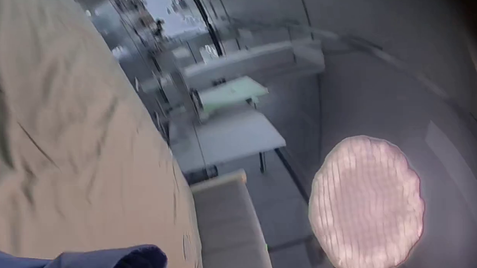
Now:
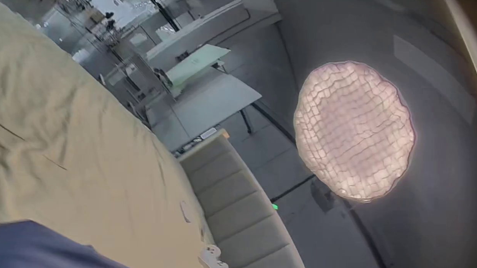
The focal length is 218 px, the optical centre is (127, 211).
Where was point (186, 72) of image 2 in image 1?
[219, 100]
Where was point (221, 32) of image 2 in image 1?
[263, 68]
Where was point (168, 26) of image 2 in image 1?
[212, 47]
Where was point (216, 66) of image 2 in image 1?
[249, 101]
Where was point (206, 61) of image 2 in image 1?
[241, 94]
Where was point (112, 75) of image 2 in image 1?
[146, 82]
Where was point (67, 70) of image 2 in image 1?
[112, 78]
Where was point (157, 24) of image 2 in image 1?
[202, 43]
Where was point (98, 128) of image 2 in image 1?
[128, 152]
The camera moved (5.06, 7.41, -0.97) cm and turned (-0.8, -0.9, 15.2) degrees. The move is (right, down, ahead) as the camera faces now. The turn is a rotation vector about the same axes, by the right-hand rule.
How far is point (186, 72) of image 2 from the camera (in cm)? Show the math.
In image 1: (219, 100)
Lens distortion: too large to triangulate
Depth by eye: about 350.2 cm
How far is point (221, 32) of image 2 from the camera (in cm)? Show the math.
In image 1: (263, 68)
Lens distortion: too large to triangulate
Depth by eye: about 433.6 cm
